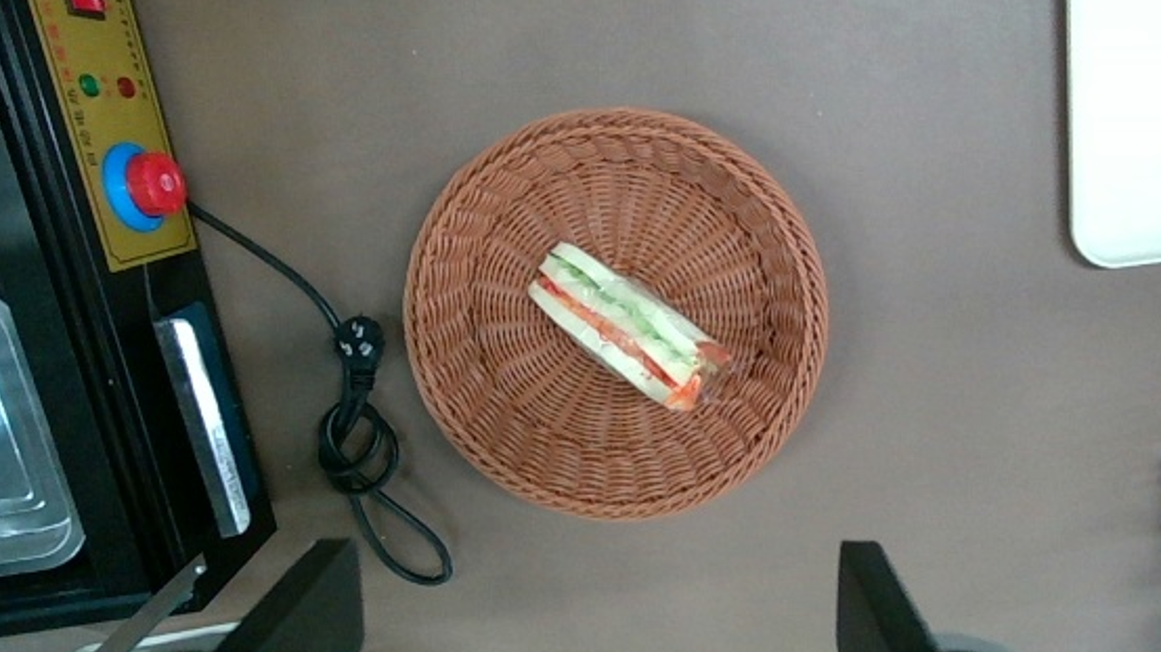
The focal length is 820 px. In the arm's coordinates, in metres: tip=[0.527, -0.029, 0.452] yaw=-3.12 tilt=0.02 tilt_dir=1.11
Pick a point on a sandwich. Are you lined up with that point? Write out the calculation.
Sandwich: at (627, 328)
Spot straight below the gripper: (652, 256)
Offset right in the image ≈ -0.015 m
Offset up in the image ≈ -0.035 m
Image right, in the arm's axes = (cos(yaw), sin(yaw)) = (cos(-3.12), sin(-3.12)) = (-1.000, -0.022)
Image up, in the arm's axes = (-sin(yaw), cos(yaw)) = (0.022, -1.000)
Move = offset right × image right + offset up × image up = -0.015 × (-1.000, -0.022) + (-0.035) × (0.022, -1.000) = (0.014, 0.035) m
Goal = tip + move = (0.527, -0.029) + (0.014, 0.035) = (0.541, 0.006) m
Length of the move = √(0.014² + 0.035²) = 0.038 m
Lined up (within 0.02 m)? 0.038 ≥ 0.02, so no
